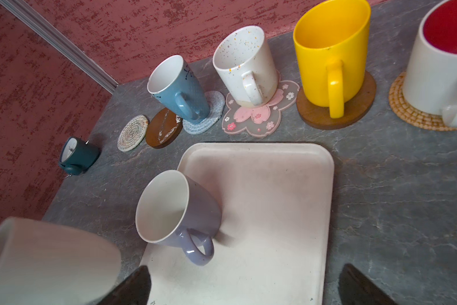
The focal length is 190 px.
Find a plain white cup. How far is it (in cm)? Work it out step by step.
Position in the image: (254, 76)
Opposite edges: (220, 77), (272, 59)
Size in the image = √((272 - 220)² + (77 - 59)²) = 55 px
Actual size ≈ 8.6 cm
Distance = focal length × actual size / size in the image = 190 × 8.6 / 55 = 29.7 cm
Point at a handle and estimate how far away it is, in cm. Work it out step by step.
Position in the image: (200, 259)
Opposite edges: (182, 230), (210, 259)
Size in the image = √((210 - 182)² + (259 - 230)²) = 40 px
Actual size ≈ 4.7 cm
Distance = focal length × actual size / size in the image = 190 × 4.7 / 40 = 22.3 cm
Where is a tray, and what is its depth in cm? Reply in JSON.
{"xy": [250, 298], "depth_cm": 23.6}
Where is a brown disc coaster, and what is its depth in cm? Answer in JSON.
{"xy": [315, 116], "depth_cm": 29.4}
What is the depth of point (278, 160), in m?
0.299
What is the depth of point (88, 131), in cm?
69.7
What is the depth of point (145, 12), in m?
0.487
